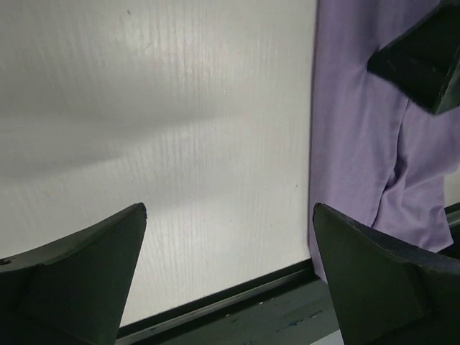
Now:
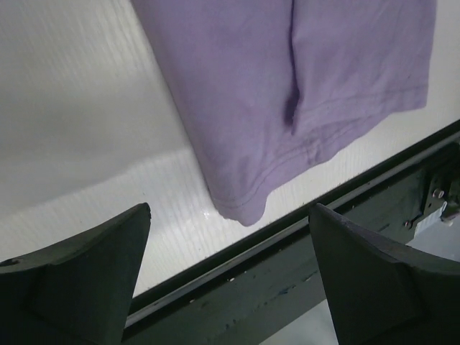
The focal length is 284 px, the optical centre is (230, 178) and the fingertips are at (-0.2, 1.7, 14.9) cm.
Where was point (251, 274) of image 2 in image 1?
[275, 301]
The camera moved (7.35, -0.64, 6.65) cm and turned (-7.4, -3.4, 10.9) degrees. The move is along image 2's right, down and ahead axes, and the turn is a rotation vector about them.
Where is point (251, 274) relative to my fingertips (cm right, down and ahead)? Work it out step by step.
In image 1: (275, 301)
Lens distortion: small
With the camera's turn undone = (275, 301) rotated by (7.4, 3.4, -10.9) degrees = (308, 249)
Parallax in x = 308 - 251 = 57 px
Pixels from centre = 308 - 230 = 78 px
Depth = (focal length * move right - pixels from centre * move ahead) / parallax = (284 * 7.35 - 78 * 6.65) / 57 = (2087.4 - 518.7) / 57 = 1568.7 / 57 = 27.5 cm
Right of the camera = (x - centre x) * depth / focal length = (251 - 230) * 27.5 / 284 = 2.0 cm
Down from the camera = (y - centre y) * depth / focal length = (274 - 178) * 27.5 / 284 = 9.3 cm
From the fingertips = (right, down, depth) - fingertips = (2.0, 9.3, 27.5) - (-0.2, 1.7, 14.9) = (2.2, 7.6, 12.6) cm
Between the fingers? no
